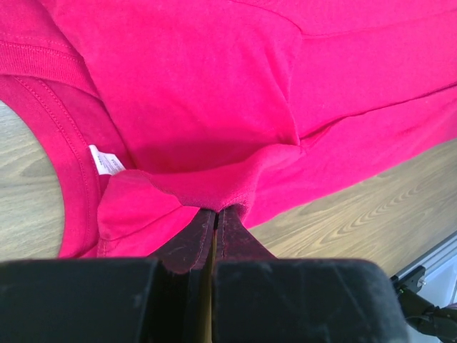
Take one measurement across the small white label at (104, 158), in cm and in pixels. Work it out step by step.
True size ≈ 1.6 cm
Endpoints: (95, 162), (114, 155)
Apparent size = √((114 − 95)² + (162 − 155)²) = 20 px
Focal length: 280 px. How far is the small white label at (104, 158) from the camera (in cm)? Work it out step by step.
Depth = focal length × true size ÷ apparent size = 280 × 1.6 ÷ 20 = 22.4 cm
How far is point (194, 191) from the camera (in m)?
0.151
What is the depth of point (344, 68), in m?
0.319
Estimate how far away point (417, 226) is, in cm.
55.6
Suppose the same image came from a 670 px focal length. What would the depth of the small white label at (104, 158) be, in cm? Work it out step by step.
Depth = focal length × true size ÷ apparent size = 670 × 1.6 ÷ 20 = 53.6 cm
